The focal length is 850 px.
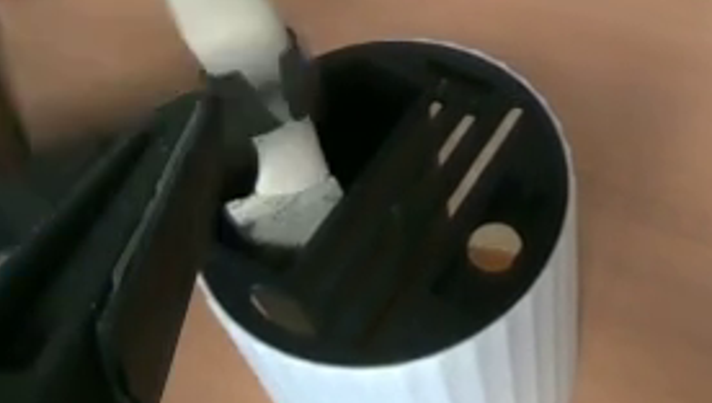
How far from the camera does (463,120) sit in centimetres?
35.7

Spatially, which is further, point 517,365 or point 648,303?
point 648,303

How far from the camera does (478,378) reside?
340 millimetres

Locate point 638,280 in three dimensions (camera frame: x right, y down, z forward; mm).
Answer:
(178, 50, 514)

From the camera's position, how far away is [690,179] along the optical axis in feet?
1.790

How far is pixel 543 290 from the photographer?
32.4 cm

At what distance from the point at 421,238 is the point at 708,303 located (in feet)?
0.838

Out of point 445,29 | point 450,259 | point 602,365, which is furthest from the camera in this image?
point 445,29

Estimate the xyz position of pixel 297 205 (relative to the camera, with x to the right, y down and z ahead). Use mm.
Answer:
(-22, 1, 350)

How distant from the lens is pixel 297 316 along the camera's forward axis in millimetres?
322

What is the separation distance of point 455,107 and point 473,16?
0.342 metres

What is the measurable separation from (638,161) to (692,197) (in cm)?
4.5

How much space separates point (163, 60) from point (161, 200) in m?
0.631

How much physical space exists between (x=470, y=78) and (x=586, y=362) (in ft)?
0.708

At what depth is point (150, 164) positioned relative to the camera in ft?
0.383

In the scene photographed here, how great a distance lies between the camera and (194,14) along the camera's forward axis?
28.0 centimetres

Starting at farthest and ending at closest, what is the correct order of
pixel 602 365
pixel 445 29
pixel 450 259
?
pixel 445 29, pixel 602 365, pixel 450 259

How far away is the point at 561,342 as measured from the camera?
0.392m

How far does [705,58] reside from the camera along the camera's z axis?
1.970 feet

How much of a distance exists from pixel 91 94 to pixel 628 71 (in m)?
0.427

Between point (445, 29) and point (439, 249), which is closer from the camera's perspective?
point (439, 249)

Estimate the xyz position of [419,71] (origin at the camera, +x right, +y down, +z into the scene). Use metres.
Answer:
(0.029, -0.059, 0.373)

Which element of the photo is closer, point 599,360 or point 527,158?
point 527,158
